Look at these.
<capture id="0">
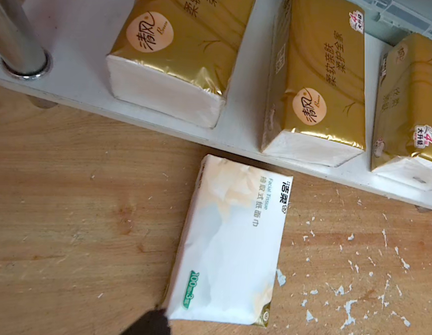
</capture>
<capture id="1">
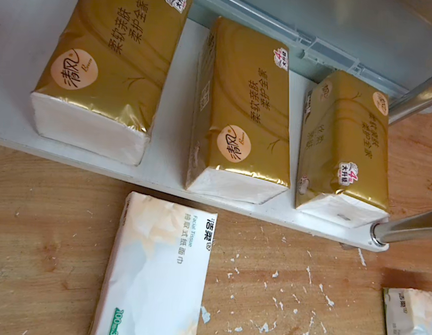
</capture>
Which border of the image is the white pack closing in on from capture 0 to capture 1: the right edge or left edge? left edge
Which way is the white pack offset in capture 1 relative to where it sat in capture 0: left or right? left
